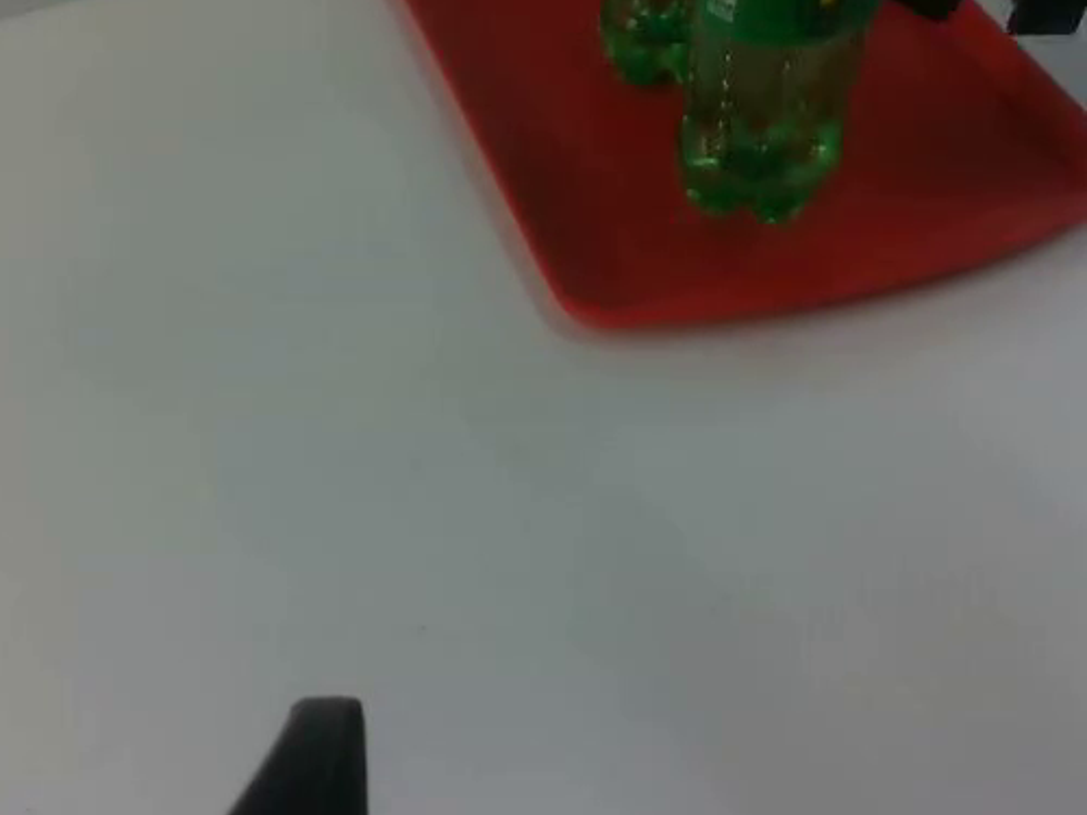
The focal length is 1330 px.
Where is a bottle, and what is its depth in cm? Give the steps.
Position in the image: (779, 29)
Opposite edges: (692, 37), (857, 67)
Size in pixels = √((857 - 692)² + (67 - 37)²) = 168 px
Physical size ≈ 6.3 cm
Depth = focal length × physical size / size in pixels = 1330 × 6.3 / 168 = 49.9 cm
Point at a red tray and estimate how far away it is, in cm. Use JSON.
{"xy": [964, 170], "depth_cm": 59.2}
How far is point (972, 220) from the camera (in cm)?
57.0
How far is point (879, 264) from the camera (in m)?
0.552
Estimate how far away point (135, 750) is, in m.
0.439
